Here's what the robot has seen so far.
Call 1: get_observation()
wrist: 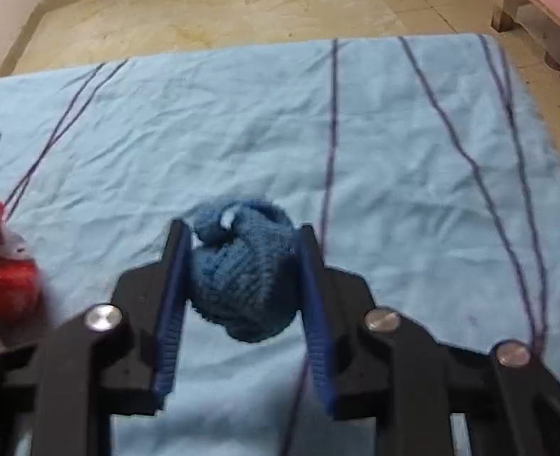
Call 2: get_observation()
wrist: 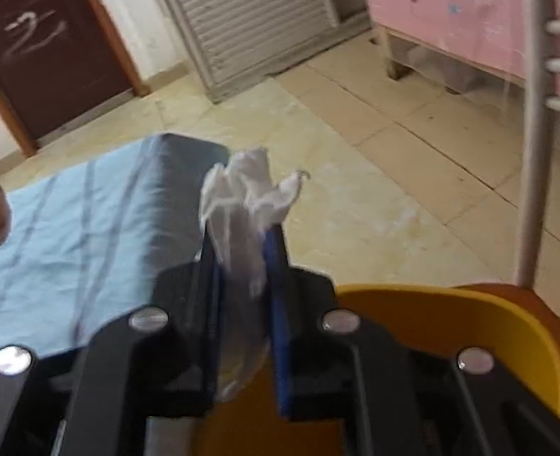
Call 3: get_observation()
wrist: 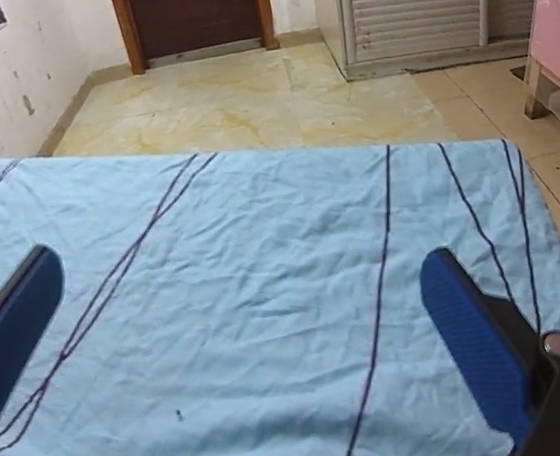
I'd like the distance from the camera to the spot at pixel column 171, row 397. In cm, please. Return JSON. {"answer_cm": 21.3}
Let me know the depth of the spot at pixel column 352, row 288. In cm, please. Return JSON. {"answer_cm": 25.1}
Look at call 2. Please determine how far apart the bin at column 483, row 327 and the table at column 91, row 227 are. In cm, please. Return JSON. {"answer_cm": 28.8}
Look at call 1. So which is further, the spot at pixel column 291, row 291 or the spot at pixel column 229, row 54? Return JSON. {"answer": "spot at pixel column 229, row 54"}
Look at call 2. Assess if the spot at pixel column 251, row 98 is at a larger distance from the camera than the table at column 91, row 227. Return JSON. {"answer": true}
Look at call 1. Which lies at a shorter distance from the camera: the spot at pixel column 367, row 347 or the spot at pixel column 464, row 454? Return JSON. {"answer": "spot at pixel column 367, row 347"}
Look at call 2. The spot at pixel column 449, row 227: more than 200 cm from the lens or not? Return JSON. {"answer": false}
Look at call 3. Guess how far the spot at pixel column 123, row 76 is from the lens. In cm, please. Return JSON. {"answer_cm": 248.6}
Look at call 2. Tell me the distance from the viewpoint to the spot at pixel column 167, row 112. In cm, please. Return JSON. {"answer_cm": 220.6}
